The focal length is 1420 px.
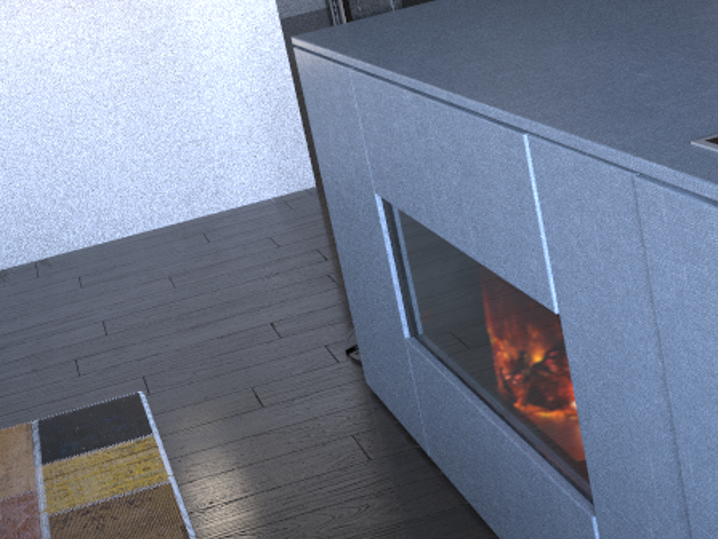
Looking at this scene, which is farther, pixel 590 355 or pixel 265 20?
pixel 265 20

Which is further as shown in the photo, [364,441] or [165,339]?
[165,339]

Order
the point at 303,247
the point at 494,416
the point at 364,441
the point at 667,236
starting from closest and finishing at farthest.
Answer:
the point at 667,236, the point at 494,416, the point at 364,441, the point at 303,247

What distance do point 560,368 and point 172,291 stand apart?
8.49 ft

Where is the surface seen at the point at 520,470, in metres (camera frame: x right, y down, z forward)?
(0.25, 0.32, 2.28)

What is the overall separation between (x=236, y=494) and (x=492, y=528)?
618 mm

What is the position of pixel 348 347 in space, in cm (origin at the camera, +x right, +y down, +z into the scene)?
(-3, 20, 360)

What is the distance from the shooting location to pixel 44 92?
506cm

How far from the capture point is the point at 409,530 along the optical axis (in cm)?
264

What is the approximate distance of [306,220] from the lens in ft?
16.2

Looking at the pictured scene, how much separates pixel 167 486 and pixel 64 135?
2.41 meters

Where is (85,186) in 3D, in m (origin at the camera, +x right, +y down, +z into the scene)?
(-1.01, -0.30, 5.18)

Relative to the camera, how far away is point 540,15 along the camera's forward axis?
262cm

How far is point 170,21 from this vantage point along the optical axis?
5126 mm

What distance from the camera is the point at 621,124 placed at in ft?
5.49

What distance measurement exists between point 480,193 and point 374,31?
0.91 metres

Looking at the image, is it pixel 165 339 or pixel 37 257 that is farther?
pixel 37 257

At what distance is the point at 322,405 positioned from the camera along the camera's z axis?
3.30 metres

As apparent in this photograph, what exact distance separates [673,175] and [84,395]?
250 cm

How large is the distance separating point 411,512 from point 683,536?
1.06 m

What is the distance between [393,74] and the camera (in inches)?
93.0

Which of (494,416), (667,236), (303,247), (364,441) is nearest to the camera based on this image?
(667,236)

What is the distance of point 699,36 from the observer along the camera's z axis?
2.10 meters
